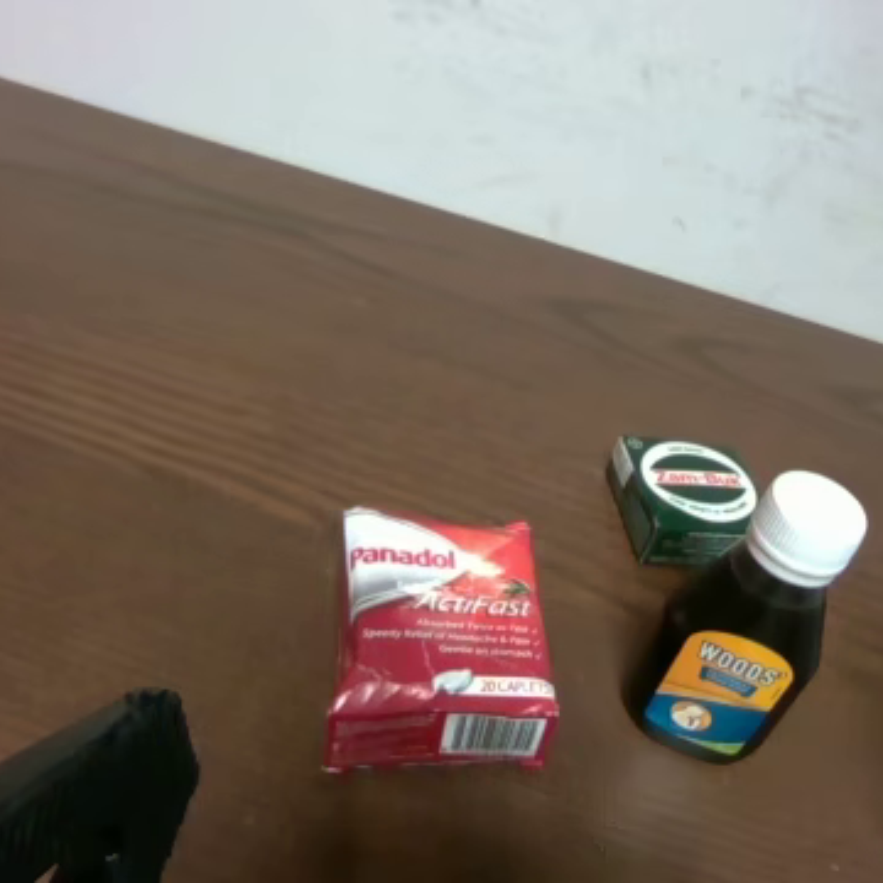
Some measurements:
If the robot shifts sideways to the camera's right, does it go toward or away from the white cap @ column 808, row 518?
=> toward
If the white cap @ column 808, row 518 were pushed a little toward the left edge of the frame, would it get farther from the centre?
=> no
